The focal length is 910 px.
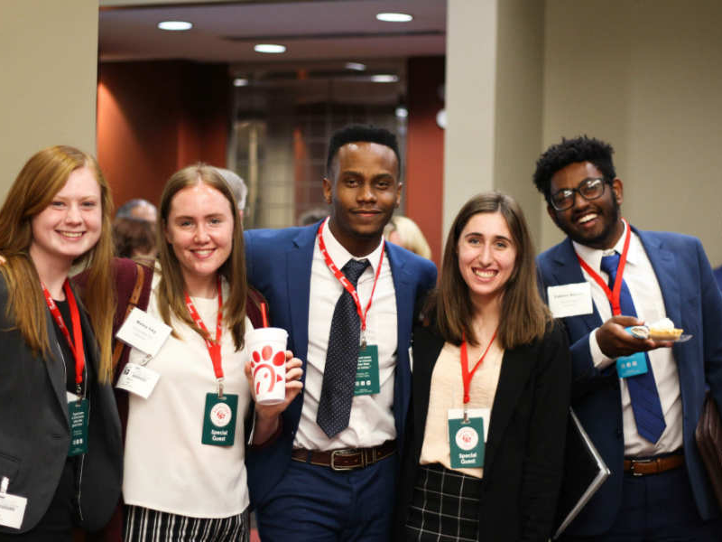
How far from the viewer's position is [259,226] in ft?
30.1

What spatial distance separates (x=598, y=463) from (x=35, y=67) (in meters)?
1.92

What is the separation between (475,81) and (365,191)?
2391 millimetres

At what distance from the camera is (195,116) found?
29.9 feet

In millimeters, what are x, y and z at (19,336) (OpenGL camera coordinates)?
(-769, -147, -2049)

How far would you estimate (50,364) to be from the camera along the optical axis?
2.09 meters

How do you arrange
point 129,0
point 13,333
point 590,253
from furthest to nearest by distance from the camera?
point 129,0 > point 590,253 > point 13,333

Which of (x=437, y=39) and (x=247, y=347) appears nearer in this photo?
(x=247, y=347)

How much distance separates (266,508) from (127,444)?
0.48 m

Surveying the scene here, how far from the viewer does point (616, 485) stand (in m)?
2.71

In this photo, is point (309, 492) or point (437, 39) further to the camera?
point (437, 39)

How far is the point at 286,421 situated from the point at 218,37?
554 centimetres

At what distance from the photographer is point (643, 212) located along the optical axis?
20.5ft

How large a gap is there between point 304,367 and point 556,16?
449cm

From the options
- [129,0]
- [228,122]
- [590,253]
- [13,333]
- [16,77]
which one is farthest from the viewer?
[228,122]

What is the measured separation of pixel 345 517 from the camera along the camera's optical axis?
2.61 m

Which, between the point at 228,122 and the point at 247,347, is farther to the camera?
the point at 228,122

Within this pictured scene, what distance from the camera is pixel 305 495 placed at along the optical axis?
2.60 m

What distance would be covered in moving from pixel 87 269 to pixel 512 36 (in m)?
3.64

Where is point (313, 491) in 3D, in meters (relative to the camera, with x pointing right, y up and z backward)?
(-0.14, -0.63, -2.61)

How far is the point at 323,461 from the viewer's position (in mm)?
2639

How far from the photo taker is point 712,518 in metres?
2.80

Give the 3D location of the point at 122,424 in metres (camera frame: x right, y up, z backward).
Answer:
(-0.64, -0.41, -2.42)
